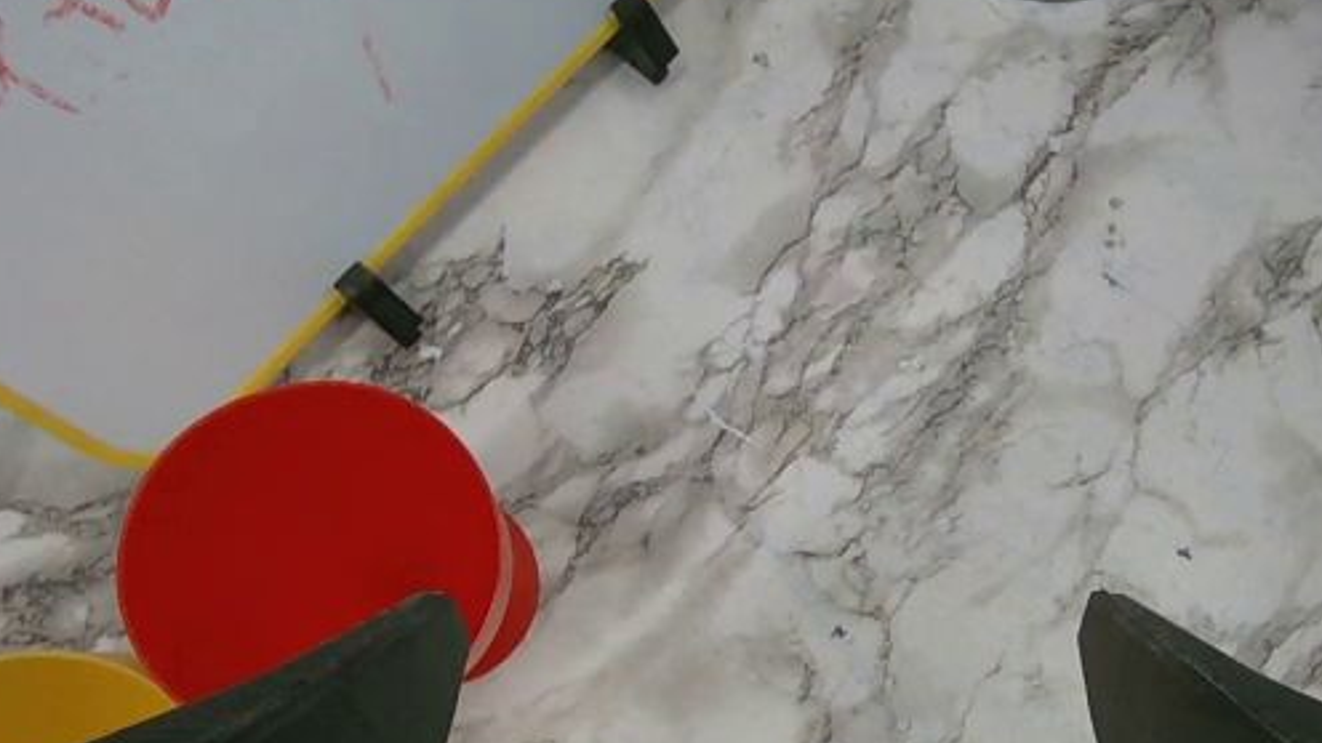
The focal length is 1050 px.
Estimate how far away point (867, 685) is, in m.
0.418
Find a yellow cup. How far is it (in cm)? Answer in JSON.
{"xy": [30, 709], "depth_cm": 23.1}
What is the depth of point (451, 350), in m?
0.410
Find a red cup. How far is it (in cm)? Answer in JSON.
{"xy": [315, 504], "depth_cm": 26.7}
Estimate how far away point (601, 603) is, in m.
0.406
